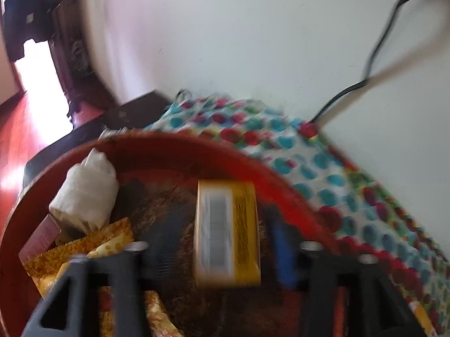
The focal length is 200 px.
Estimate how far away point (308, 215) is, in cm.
15.6
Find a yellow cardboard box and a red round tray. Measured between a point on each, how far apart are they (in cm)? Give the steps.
Yellow cardboard box: at (226, 233), depth: about 9.2 cm
Red round tray: at (192, 144), depth: about 20.3 cm
Difference across the image: about 6.0 cm
Depth difference = 20.3 - 9.2 = 11.1 cm
Straight-line distance = sqrt(difference across the image^2 + depth difference^2) = sqrt(6.0^2 + 11.1^2) = 12.6 cm
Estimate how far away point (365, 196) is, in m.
0.214
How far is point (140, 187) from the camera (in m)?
0.201
